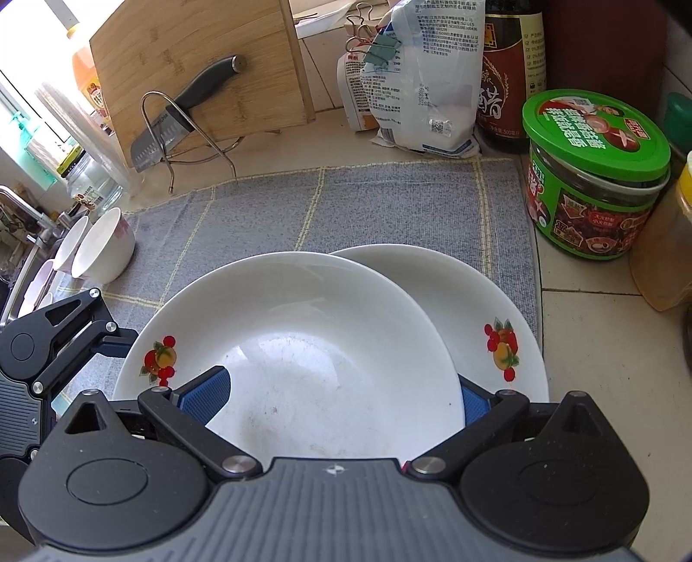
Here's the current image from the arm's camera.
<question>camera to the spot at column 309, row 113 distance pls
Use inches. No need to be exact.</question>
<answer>Estimated at 10 in.</answer>
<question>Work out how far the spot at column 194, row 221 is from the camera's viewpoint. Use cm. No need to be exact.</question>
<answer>33 cm, roughly.</answer>
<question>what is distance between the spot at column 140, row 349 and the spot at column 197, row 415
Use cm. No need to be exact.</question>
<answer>It's about 7 cm.</answer>
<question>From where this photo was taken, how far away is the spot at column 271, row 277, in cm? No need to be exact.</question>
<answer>I'd say 16 cm.</answer>
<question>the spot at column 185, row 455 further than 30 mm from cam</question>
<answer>Yes.</answer>
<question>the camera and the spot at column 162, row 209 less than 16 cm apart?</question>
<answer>No.</answer>
